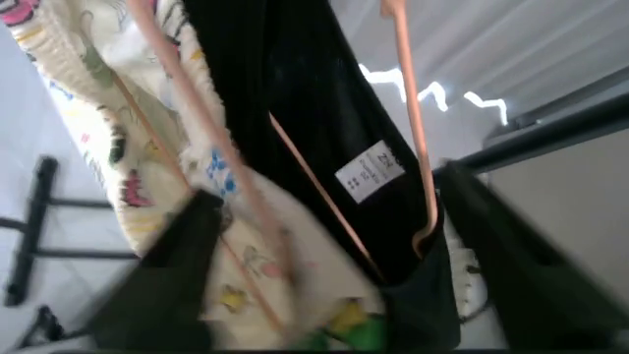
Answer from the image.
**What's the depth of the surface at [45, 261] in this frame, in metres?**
0.89 m.

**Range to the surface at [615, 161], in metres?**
1.06 m.

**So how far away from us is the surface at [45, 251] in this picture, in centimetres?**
89 cm.

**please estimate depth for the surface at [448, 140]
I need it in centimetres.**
145 cm.

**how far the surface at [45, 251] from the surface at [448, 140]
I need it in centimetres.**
154 cm.

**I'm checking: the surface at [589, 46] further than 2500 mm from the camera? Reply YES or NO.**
NO.

